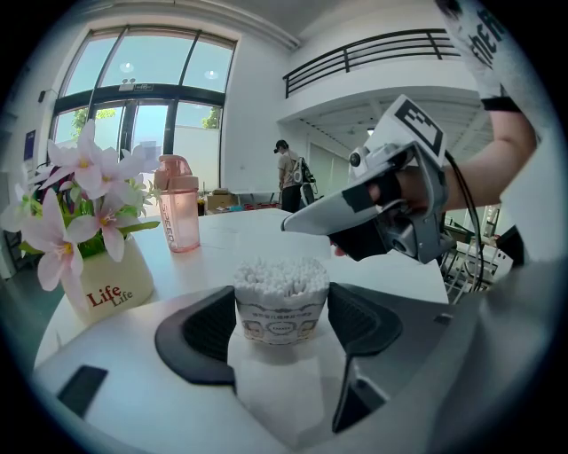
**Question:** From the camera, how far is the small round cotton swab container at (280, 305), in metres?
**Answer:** It's about 0.078 m away.

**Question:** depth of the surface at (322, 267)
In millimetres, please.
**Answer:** 94 mm.

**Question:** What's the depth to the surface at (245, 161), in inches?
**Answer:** I'd say 97.4 in.

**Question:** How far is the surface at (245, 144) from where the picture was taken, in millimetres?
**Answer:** Looks like 2374 mm.

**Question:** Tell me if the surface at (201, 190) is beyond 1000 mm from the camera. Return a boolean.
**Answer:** true

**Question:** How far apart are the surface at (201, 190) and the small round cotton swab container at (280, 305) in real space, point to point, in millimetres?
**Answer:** That's roughly 2773 mm.

